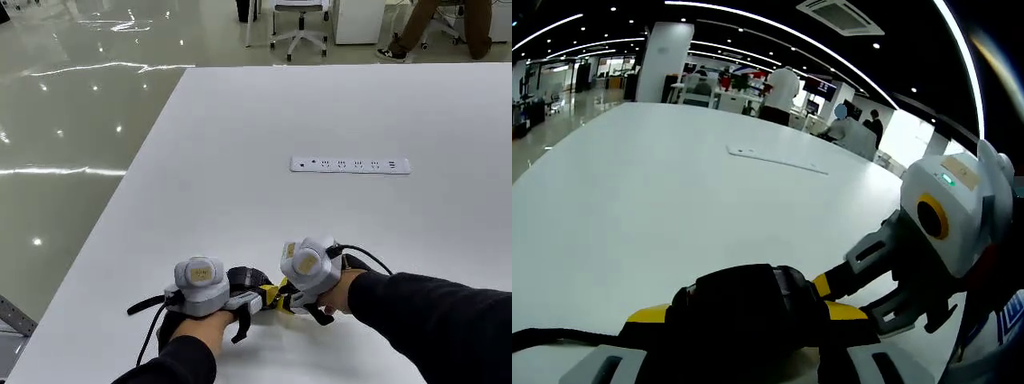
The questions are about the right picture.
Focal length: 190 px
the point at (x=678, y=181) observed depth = 0.263 m
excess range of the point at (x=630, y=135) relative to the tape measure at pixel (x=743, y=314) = 0.287 m
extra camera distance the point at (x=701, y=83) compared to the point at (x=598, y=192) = 2.108 m
